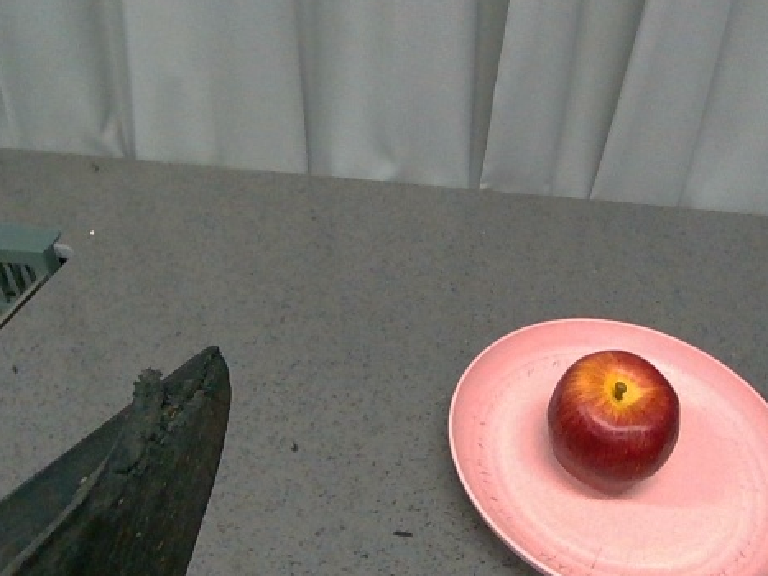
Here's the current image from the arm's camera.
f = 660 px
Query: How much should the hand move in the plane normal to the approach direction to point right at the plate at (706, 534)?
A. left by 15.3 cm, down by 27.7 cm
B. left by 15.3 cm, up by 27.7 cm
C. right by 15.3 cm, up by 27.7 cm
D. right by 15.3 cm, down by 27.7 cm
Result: D
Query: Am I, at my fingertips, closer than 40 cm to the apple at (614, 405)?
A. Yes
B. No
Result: A
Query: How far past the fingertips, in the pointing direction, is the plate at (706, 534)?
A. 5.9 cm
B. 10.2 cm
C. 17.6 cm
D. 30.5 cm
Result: C
